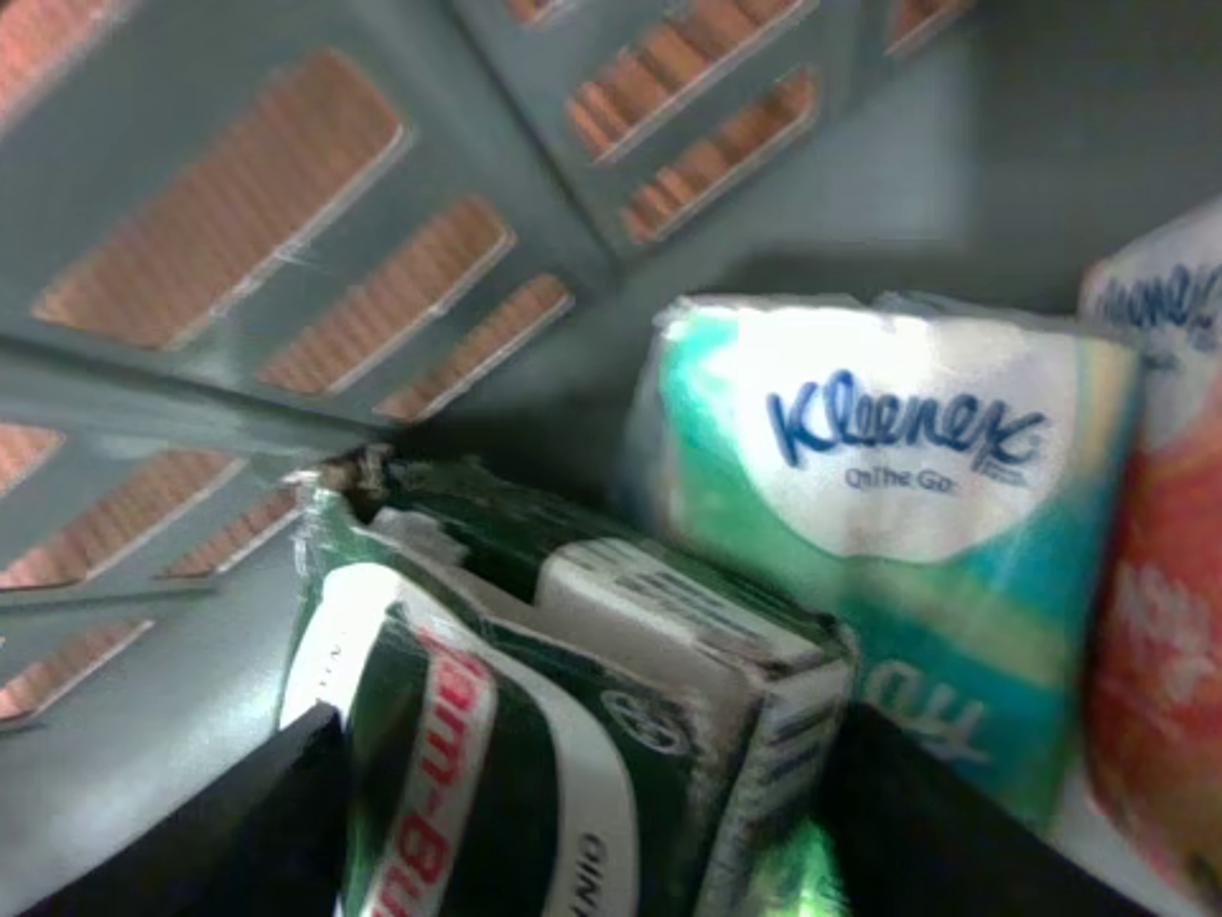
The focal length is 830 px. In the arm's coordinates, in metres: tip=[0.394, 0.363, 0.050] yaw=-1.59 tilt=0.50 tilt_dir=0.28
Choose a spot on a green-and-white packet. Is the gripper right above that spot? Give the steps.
Green-and-white packet: pixel (528, 739)
Where the gripper would land: (571, 752)
Error right in the image: about 0.000 m
Error up in the image: about 0.009 m
Image right, in the arm's axes = (cos(yaw), sin(yaw)) = (cos(-1.59), sin(-1.59)) = (-0.019, -1.000)
Image up, in the arm's axes = (-sin(yaw), cos(yaw)) = (1.000, -0.019)
Move = error right * image right + error up * image up = 0.000 * (-0.019, -1.000) + 0.009 * (1.000, -0.019) = (0.009, 0.000) m
Goal = tip + move = (0.394, 0.363) + (0.009, 0.000) = (0.403, 0.363) m
Distance to move = sqrt(0.009^2 + 0.000^2) = 0.009 m
Lined up (within 0.02 m)? 0.009 < 0.02, so yes
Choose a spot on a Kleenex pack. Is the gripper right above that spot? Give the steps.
Kleenex pack: pixel (907, 510)
Where the gripper would land: (571, 752)
Error right in the image: about 0.035 m
Error up in the image: about 0.029 m
Image right, in the arm's axes = (cos(yaw), sin(yaw)) = (cos(-1.59), sin(-1.59)) = (-0.019, -1.000)
Image up, in the arm's axes = (-sin(yaw), cos(yaw)) = (1.000, -0.019)
Move = error right * image right + error up * image up = 0.035 * (-0.019, -1.000) + 0.029 * (1.000, -0.019) = (0.028, -0.036) m
Goal = tip + move = (0.394, 0.363) + (0.028, -0.036) = (0.422, 0.327) m
Distance to move = sqrt(0.028^2 + (-0.036)^2) = 0.046 m
Lined up (within 0.02 m)? 0.046 >= 0.02, so no
